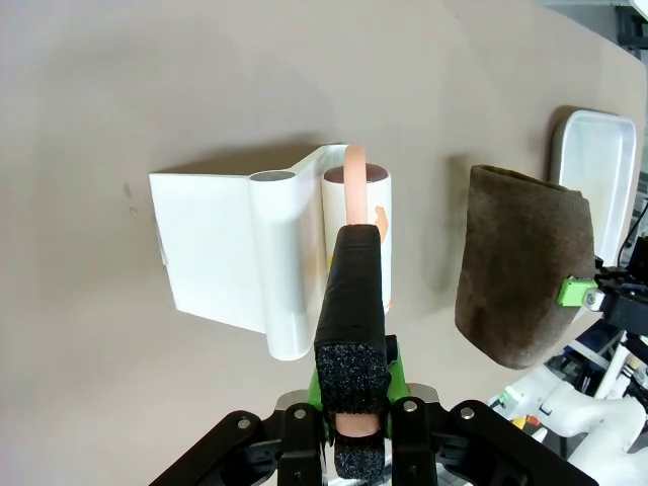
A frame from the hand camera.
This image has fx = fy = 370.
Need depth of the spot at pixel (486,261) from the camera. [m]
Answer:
Approx. 0.308m.
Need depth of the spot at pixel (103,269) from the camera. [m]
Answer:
Approx. 0.229m.
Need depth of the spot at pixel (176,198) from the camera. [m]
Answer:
Approx. 0.218m.
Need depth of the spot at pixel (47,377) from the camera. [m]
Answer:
Approx. 0.232m.
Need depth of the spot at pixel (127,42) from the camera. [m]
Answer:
Approx. 0.184m.
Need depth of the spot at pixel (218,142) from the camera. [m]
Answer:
Approx. 0.235m.
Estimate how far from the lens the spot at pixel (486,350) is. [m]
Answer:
Approx. 0.320m.
